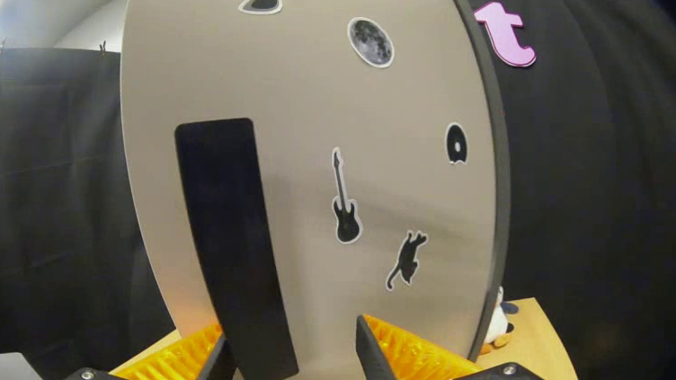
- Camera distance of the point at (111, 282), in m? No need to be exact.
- 0.72 m
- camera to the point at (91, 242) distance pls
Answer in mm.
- 679 mm
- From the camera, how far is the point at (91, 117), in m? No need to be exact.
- 0.69 m
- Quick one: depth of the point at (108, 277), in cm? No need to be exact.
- 71 cm
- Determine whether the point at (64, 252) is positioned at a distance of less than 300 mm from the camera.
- No
